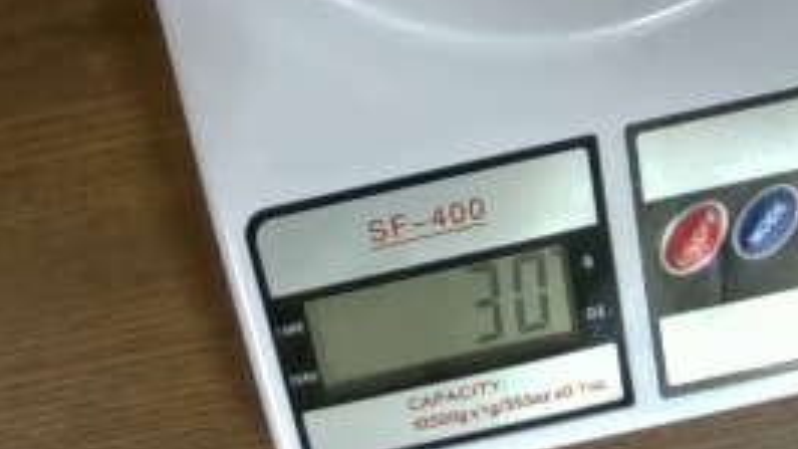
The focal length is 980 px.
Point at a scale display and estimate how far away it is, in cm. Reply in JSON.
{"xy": [486, 308], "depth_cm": 19.4}
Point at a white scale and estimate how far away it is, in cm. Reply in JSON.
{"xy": [600, 146], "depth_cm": 18.4}
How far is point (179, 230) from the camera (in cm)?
20.9
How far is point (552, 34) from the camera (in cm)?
17.4
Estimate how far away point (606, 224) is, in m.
0.189
